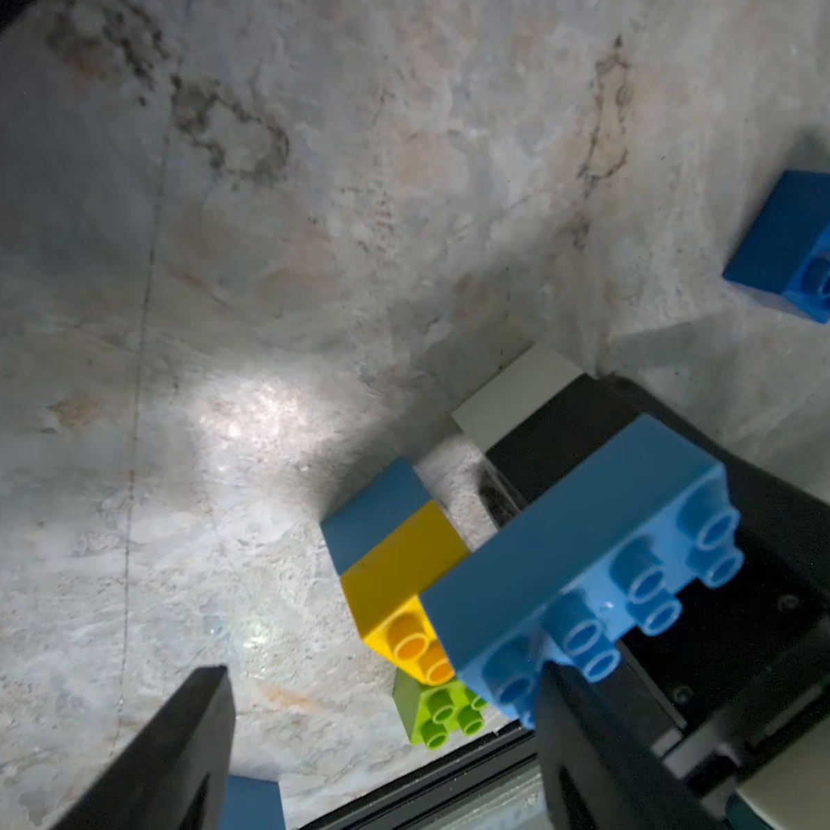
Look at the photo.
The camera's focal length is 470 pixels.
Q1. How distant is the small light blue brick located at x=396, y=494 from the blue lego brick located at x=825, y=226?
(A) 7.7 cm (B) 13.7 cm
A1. B

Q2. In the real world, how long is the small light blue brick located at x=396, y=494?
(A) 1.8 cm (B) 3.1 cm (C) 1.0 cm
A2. B

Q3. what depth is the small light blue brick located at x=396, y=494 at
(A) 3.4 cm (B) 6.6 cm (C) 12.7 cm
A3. C

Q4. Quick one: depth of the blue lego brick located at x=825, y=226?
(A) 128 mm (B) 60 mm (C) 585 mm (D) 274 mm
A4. A

